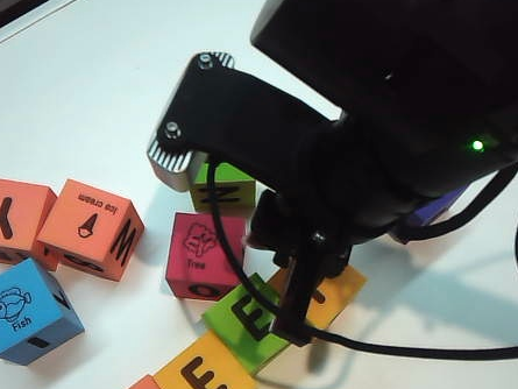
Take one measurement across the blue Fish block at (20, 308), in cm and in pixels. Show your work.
Actual size ~ 6.6 cm
Edges: (0, 274), (46, 352)
Apparent size = sqrt((46 - 0)**2 + (352 - 274)**2) = 91 px
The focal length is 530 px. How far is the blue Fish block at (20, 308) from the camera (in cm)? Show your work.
Distance from the camera = focal length * actual size / apparent size = 530 * 6.6 / 91 = 38.4 cm
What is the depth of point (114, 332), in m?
0.41
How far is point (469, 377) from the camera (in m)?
0.39
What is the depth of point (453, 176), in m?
0.20
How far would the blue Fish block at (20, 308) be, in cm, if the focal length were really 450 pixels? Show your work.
Distance from the camera = focal length * actual size / apparent size = 450 * 6.6 / 91 = 32.6 cm
